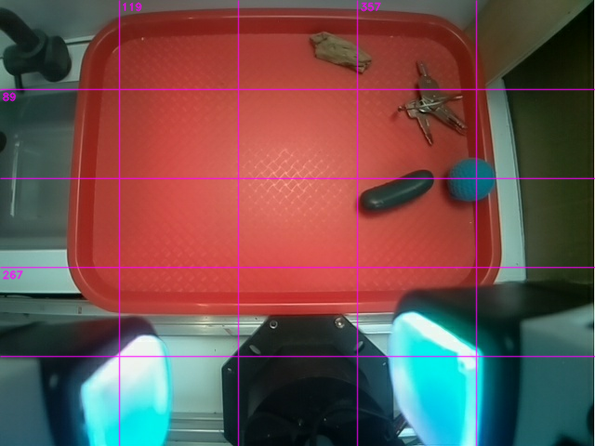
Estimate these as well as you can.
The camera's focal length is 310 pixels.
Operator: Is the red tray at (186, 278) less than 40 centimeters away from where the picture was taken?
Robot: Yes.
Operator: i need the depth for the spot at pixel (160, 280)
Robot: 28.5 centimeters.
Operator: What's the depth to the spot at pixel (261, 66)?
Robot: 30.8 centimeters.
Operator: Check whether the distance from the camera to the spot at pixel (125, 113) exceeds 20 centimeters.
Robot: Yes.
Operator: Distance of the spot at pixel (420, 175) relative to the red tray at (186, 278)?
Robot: 23.7 centimeters.
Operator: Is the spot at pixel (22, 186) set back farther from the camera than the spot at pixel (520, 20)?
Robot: Yes.
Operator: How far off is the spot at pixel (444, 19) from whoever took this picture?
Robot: 30.1 centimeters.
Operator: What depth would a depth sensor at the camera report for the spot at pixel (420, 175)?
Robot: 27.8 centimeters.
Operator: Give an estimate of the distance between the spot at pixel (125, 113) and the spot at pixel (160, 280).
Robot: 17.2 centimeters.
